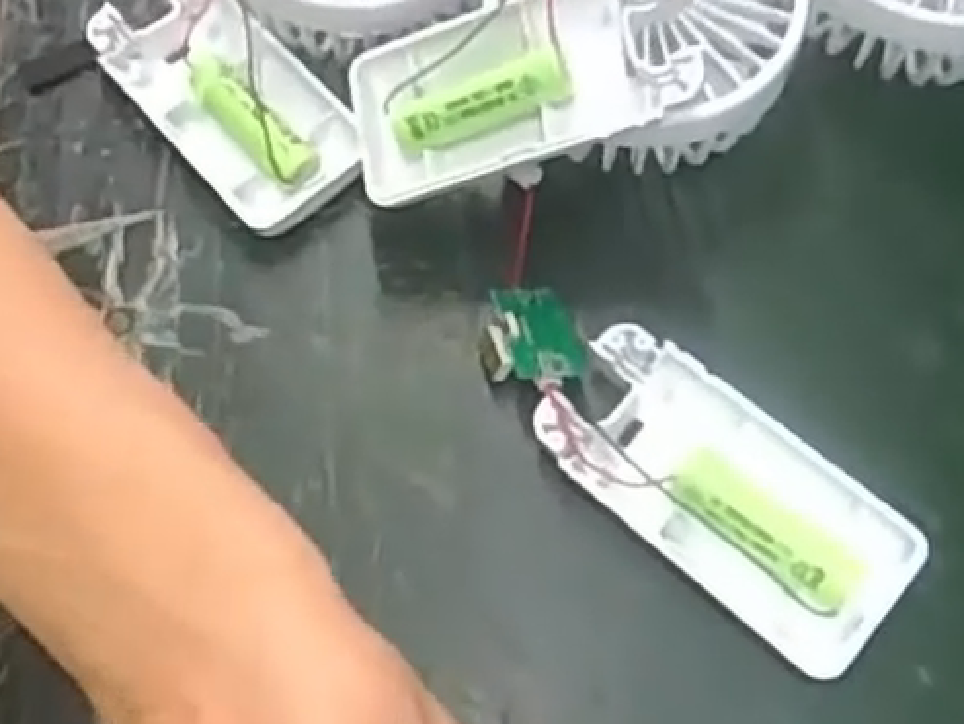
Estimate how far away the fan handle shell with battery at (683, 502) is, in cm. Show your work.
Edge pixels: (485, 313), (883, 619)
Actual size ≈ 12.8 cm
Size in pixels = √((883 - 485)² + (619 - 313)²) = 502 px
Focal length ≈ 1340 px
Distance = focal length × actual size / size in pixels = 1340 × 12.8 / 502 = 34.2 cm
